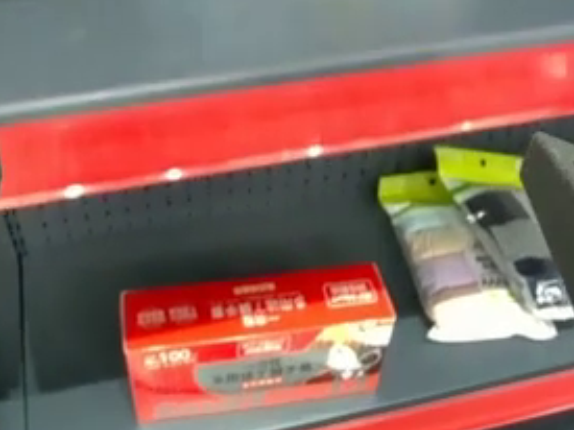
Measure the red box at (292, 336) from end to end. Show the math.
True size ≈ 23.6 cm
Edge pixels: (127, 357), (394, 324)
Size in pixels = sqrt((394 - 127)^2 + (357 - 324)^2) = 269 px
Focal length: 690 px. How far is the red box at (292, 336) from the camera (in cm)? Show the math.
Distance from the camera = focal length * true size / size in pixels = 690 * 23.6 / 269 = 60.5 cm
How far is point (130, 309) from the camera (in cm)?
61.3
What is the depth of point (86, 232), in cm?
85.3
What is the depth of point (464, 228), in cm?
78.1
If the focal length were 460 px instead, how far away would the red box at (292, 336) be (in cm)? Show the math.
Distance from the camera = focal length * true size / size in pixels = 460 * 23.6 / 269 = 40.4 cm
